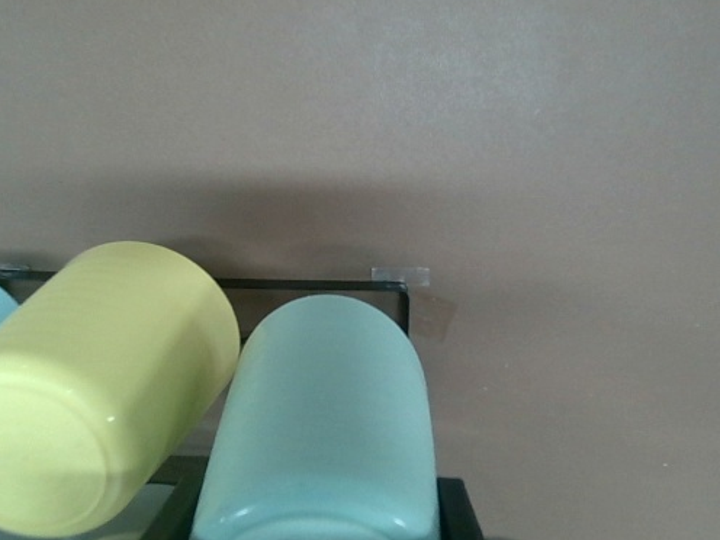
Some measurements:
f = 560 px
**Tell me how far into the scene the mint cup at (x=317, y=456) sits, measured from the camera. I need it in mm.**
Approx. 120 millimetres

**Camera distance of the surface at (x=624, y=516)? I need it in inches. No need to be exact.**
Approx. 13 inches

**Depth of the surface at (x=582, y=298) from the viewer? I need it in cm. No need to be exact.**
Approx. 30 centimetres

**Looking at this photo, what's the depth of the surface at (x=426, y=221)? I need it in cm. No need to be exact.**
Approx. 29 centimetres

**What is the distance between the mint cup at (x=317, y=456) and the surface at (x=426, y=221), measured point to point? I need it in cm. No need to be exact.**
Approx. 19 centimetres

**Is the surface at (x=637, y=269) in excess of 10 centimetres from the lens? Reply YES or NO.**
YES

